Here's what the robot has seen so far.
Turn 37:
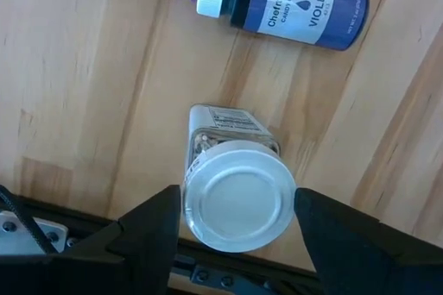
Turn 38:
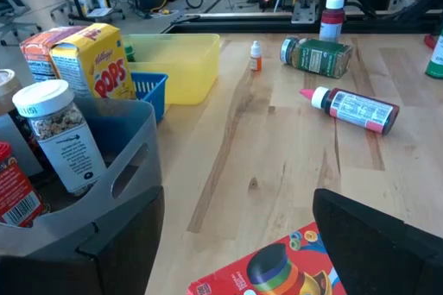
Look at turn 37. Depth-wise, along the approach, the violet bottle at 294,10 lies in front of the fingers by 5.6 centimetres.
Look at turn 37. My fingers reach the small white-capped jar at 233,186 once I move 0.3 centimetres to the left, 0.8 centimetres up and 0.6 centimetres back.
